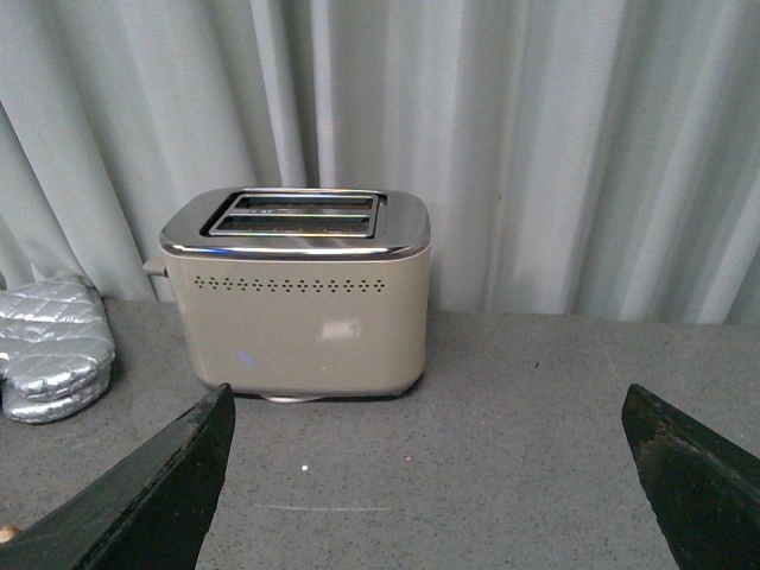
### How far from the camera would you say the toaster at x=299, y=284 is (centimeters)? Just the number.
41.3

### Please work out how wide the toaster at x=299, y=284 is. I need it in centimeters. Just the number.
23.5

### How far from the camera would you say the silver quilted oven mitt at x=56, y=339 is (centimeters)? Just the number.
53.3

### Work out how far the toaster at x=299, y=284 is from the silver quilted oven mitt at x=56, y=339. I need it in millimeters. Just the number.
327

